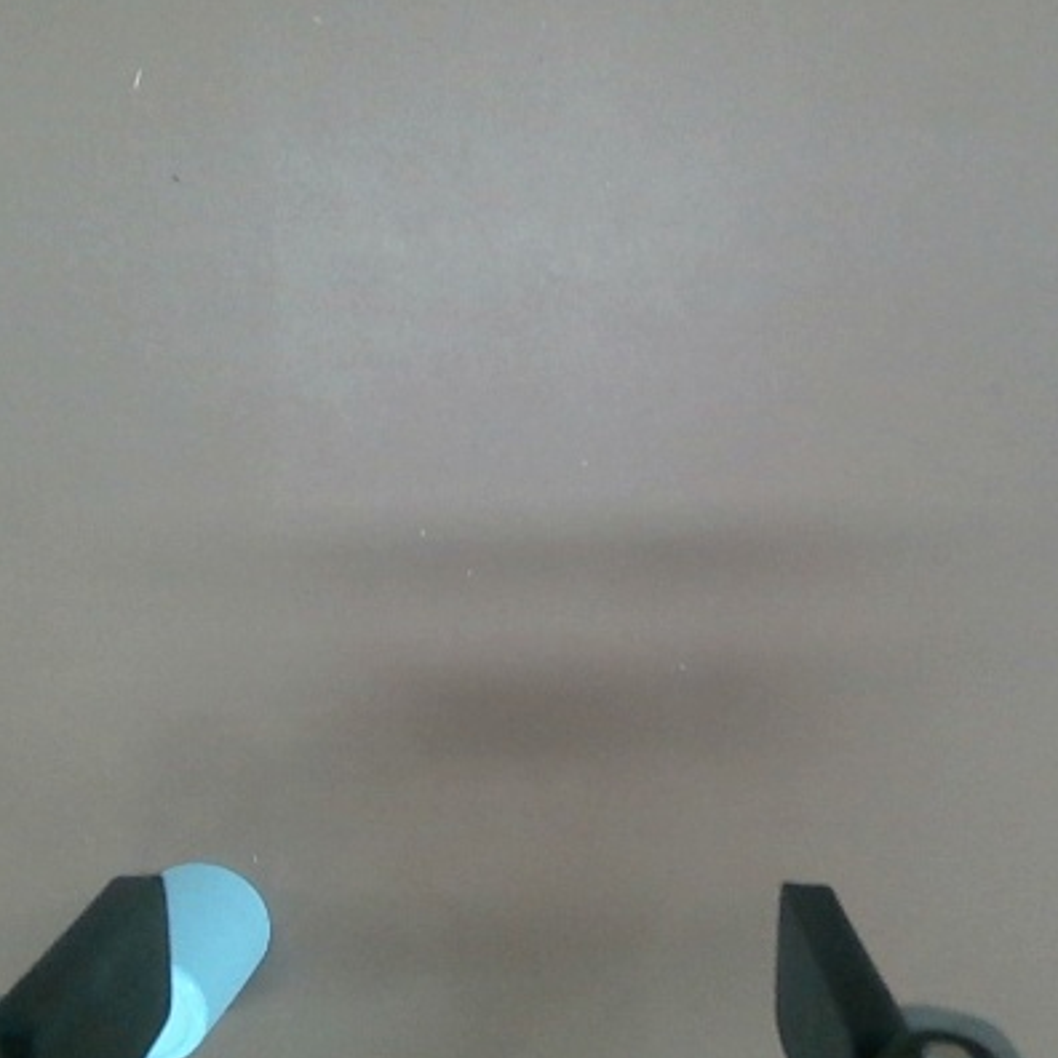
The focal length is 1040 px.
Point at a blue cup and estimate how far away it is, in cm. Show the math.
Location: (223, 952)
Edges: (203, 1038), (220, 868)
Size in the image = √((220 − 203)² + (1038 − 868)²) = 171 px
True size ≈ 9.0 cm
Depth = focal length × true size / size in the image = 1040 × 9.0 / 171 = 54.7 cm
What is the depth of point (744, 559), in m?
0.546
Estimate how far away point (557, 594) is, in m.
0.546
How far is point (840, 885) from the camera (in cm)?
57.7
